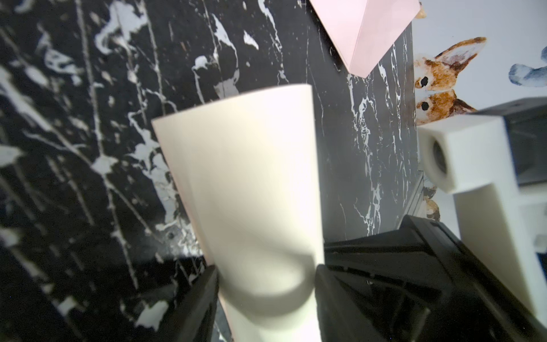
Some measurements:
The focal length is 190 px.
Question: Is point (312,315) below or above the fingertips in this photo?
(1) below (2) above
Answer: 1

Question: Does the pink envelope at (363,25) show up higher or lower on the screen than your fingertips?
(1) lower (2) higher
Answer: 2

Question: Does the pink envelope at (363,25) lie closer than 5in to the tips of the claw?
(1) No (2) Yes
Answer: 1

